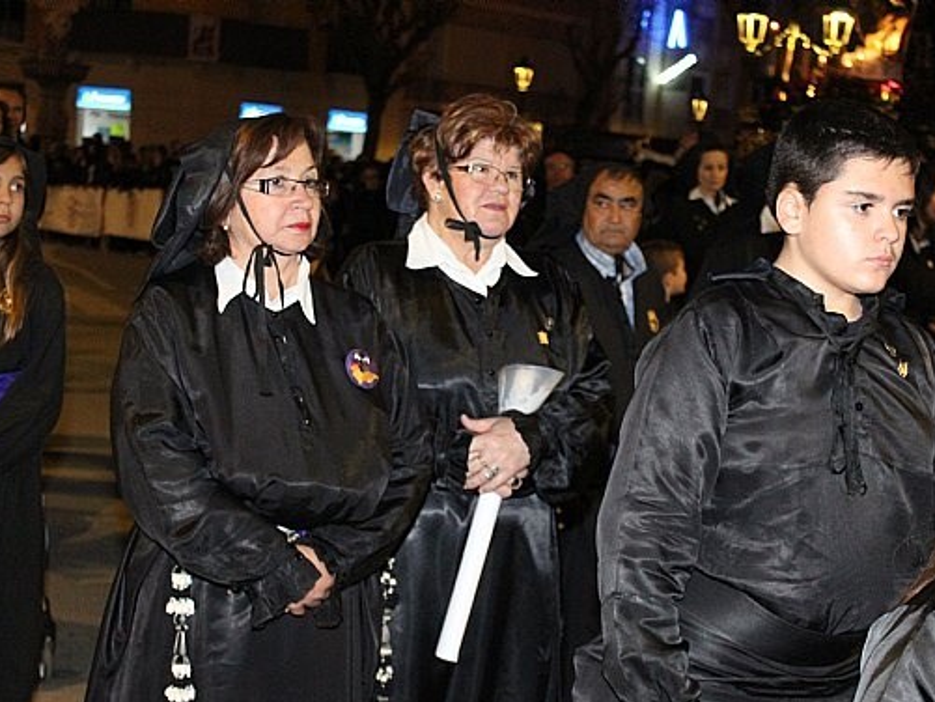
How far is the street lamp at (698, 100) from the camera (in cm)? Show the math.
Opposite edges: (700, 77), (700, 123)
Physical size ~ 42.8 cm
Size in the image = 123 - 77 = 46 px
Focal length ~ 1730 px
Distance = focal length * physical size / size in the image = 1730 * 42.8 / 46 = 1609.7 cm
